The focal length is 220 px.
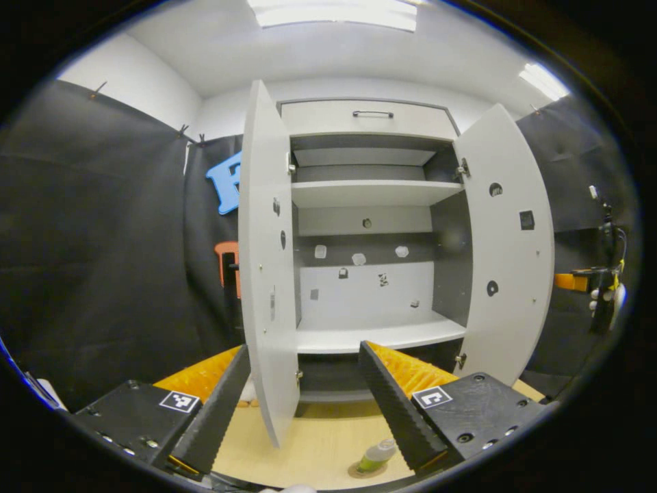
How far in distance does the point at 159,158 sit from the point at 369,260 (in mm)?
1036

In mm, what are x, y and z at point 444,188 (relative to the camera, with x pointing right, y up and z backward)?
(314, 174, -511)

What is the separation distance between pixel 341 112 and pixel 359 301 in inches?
25.79

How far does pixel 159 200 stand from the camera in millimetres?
742

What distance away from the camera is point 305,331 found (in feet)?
1.869

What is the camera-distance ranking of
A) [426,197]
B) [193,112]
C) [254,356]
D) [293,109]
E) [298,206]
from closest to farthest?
[254,356] < [293,109] < [426,197] < [298,206] < [193,112]

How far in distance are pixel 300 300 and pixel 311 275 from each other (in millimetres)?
101

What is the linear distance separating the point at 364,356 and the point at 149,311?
955 millimetres

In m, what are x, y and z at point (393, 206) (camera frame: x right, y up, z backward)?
(0.228, 0.158, -0.730)

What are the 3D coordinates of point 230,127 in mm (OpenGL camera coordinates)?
(-660, 960, -1213)

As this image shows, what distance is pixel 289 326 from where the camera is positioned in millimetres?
393

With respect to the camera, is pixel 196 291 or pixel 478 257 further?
pixel 196 291

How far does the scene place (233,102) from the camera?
1236mm

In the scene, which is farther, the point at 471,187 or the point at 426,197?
the point at 426,197

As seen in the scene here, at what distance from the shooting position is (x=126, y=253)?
0.578 meters

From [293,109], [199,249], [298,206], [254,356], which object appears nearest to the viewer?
[254,356]

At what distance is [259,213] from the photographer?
26.2 cm

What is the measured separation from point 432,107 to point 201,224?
1130 millimetres

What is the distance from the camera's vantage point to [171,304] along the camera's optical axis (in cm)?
77.6

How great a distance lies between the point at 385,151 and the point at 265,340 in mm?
640

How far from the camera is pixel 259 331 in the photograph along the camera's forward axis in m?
0.233

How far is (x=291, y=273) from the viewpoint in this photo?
16.83 inches

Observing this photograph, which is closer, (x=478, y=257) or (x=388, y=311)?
(x=478, y=257)
